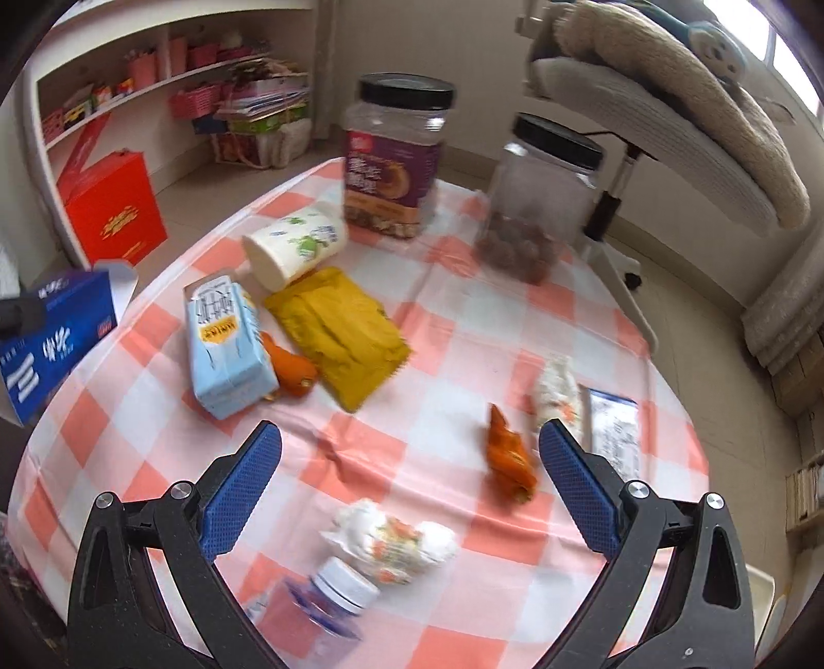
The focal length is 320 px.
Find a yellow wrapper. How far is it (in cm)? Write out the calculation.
Pixel: (341, 328)
Edge pixels: (307, 357), (379, 302)
Apparent size = √((379 − 307)² + (357 − 302)²) = 91 px
True size ≈ 6.9 cm
Distance = focal length × true size ÷ apparent size = 320 × 6.9 ÷ 91 = 24.3 cm
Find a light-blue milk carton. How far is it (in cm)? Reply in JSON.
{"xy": [233, 372], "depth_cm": 16.5}
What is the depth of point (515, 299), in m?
0.298
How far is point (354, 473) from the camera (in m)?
0.185
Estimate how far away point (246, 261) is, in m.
0.287
